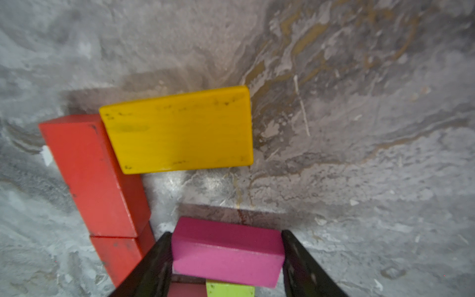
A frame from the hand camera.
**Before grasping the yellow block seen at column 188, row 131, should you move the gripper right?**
nope

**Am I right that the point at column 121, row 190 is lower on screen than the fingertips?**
nope

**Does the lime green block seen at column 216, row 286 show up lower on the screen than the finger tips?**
yep

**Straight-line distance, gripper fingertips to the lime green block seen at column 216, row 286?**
1.1 in

